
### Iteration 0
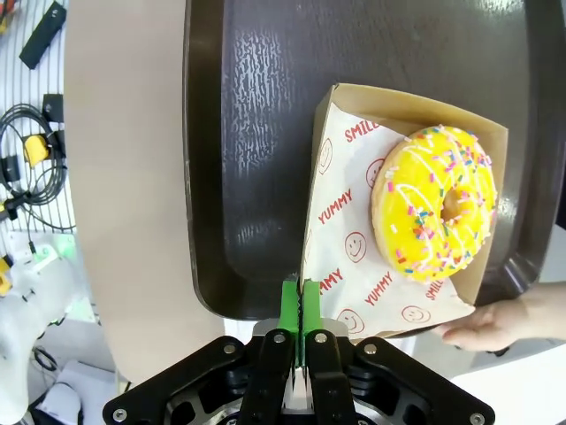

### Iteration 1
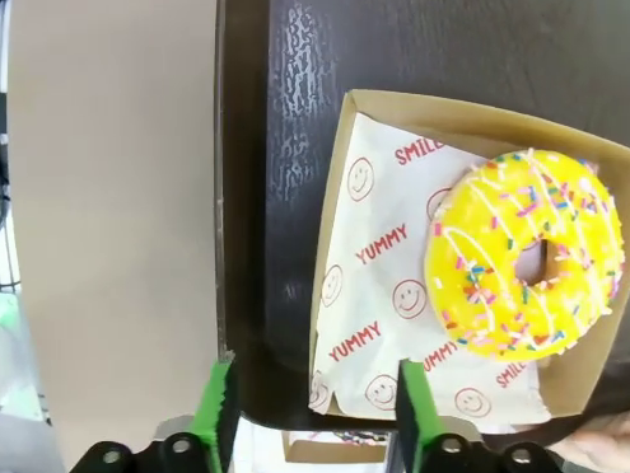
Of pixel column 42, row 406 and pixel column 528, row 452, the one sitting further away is pixel column 42, row 406.
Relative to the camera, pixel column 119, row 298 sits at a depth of 0.46 metres.
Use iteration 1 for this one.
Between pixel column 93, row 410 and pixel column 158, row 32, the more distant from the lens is pixel column 93, row 410.
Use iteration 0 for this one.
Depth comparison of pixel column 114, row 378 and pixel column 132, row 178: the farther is pixel column 114, row 378.
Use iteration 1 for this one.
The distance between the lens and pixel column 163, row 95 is 0.41 metres.
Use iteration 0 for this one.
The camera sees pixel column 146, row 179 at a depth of 0.44 metres.
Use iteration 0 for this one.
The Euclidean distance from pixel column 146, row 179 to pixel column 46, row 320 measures 0.40 metres.
